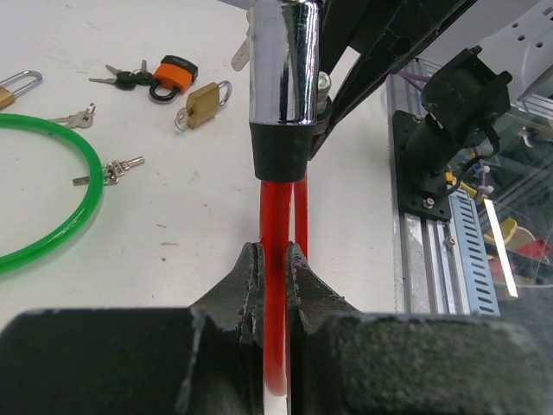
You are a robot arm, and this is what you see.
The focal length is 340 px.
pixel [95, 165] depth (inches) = 13
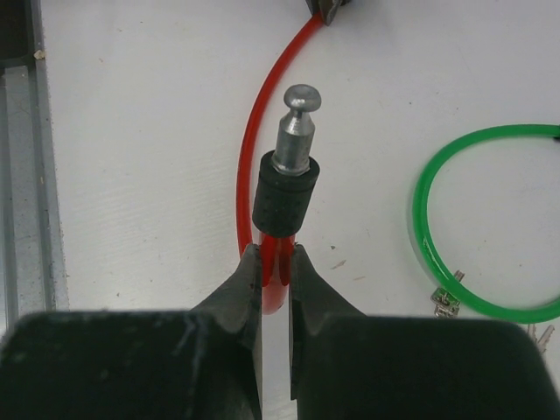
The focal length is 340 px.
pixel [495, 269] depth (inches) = 12
